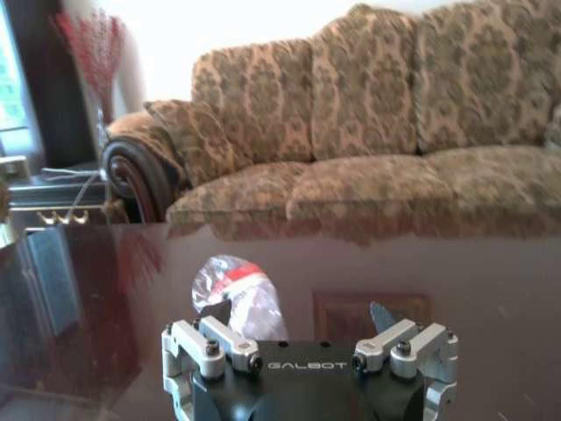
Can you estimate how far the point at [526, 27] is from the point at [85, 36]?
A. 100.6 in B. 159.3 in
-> A
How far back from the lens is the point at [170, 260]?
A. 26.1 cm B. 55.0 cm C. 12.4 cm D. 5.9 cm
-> B
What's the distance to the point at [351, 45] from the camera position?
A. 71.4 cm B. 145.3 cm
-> B
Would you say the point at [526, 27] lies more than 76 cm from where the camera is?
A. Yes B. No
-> A
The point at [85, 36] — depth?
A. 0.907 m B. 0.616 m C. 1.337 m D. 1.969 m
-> D
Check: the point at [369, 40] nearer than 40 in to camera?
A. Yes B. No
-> B
